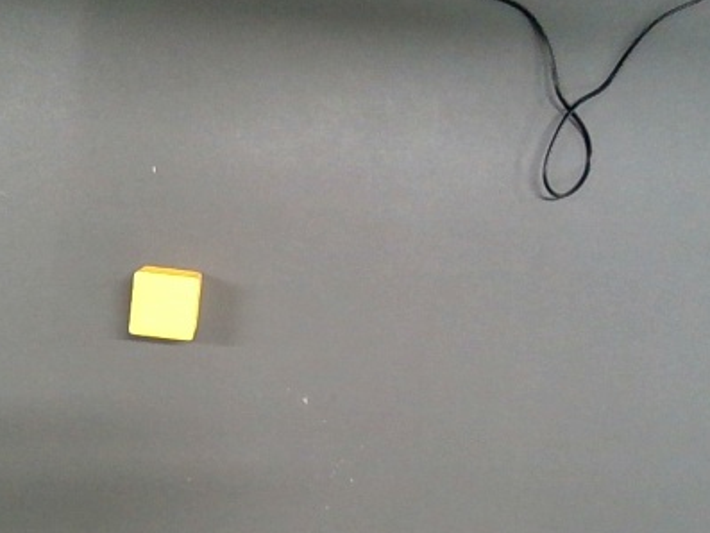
The depth of the block is 54.3 cm.
Width-wise, the block comes in at 5.3 cm.
